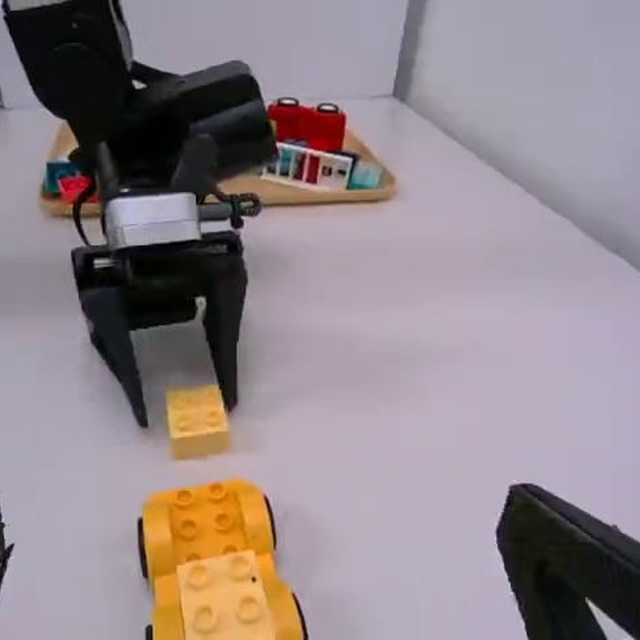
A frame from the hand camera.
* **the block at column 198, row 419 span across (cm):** 3.3
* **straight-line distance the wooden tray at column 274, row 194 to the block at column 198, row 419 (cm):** 32.6
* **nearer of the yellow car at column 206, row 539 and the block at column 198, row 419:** yellow car
